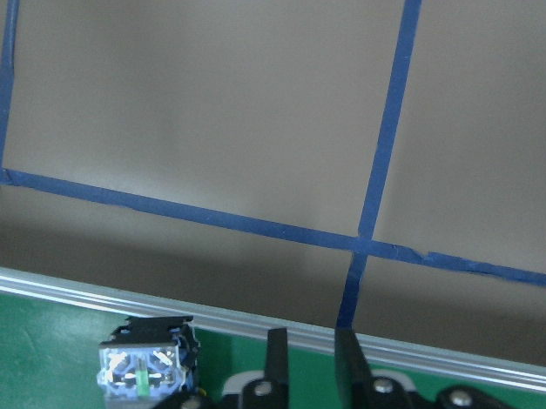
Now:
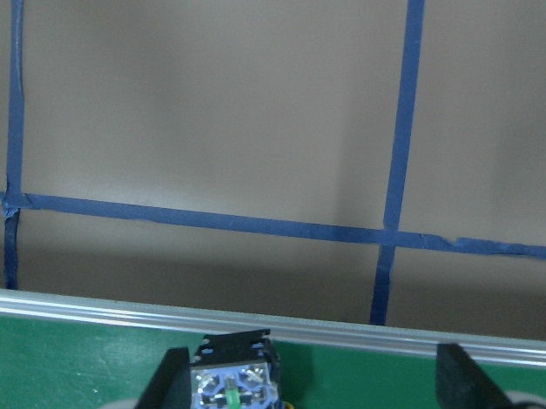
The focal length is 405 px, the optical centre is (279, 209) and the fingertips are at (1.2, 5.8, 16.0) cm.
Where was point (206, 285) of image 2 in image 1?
[178, 277]
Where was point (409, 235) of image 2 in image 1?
[382, 245]
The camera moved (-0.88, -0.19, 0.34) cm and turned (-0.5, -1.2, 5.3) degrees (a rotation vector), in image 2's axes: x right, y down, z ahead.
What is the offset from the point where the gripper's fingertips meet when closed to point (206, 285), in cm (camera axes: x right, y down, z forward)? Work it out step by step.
In image 1: (178, 277)
Lens distortion: small
With the camera's turn undone = (178, 277) rotated by (0.5, 1.2, -5.3) degrees = (194, 282)
Disparity in x = 194 - 206 = -12 px
Pixels from centre = 194 - 279 = -85 px
Depth = (focal length * move right - pixels from centre * move ahead) / disparity = (405 * (-0.88) - (-85) * 0.34) / (-12) = (-356.4 - (-28.9)) / (-12) = -327.5 / (-12) = 27.3 cm
Right of the camera = (x - centre x) * depth / focal length = (206 - 279) * 27.3 / 405 = -4.9 cm
Down from the camera = (y - centre y) * depth / focal length = (285 - 209) * 27.3 / 405 = 5.1 cm
Offset = (right, down, depth) - fingertips = (-4.9, 5.1, 27.3) - (1.2, 5.8, 16.0) = (-6.1, -0.7, 11.3) cm
Would closing now pinch that exact spot? no
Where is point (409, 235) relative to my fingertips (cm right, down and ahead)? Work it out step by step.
In image 1: (382, 245)
Lens distortion: small
With the camera's turn undone = (382, 245) rotated by (0.5, 1.2, -5.3) degrees = (394, 232)
Disparity in x = 394 - 409 = -15 px
Pixels from centre = 394 - 279 = 115 px
Depth = (focal length * move right - pixels from centre * move ahead) / disparity = (405 * (-0.88) - 115 * 0.34) / (-15) = (-356.4 - 39.1) / (-15) = -395.5 / (-15) = 26.4 cm
Right of the camera = (x - centre x) * depth / focal length = (409 - 279) * 26.4 / 405 = 8.5 cm
Down from the camera = (y - centre y) * depth / focal length = (235 - 209) * 26.4 / 405 = 1.7 cm
Offset = (right, down, depth) - fingertips = (8.5, 1.7, 26.4) - (1.2, 5.8, 16.0) = (7.3, -4.1, 10.4) cm
Would closing now pinch that exact spot? no
